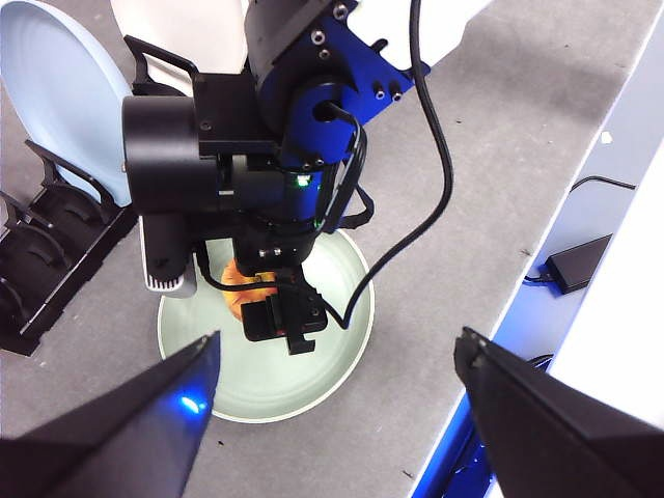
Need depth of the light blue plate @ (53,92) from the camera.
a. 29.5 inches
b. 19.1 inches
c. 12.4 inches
b.
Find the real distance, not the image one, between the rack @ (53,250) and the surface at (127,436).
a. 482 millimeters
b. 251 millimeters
a.
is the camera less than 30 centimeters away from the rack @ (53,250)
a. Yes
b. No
b.
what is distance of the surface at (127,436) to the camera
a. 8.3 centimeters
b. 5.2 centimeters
a.
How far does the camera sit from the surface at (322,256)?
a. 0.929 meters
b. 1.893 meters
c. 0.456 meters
c.
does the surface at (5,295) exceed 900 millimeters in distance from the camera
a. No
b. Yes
a.
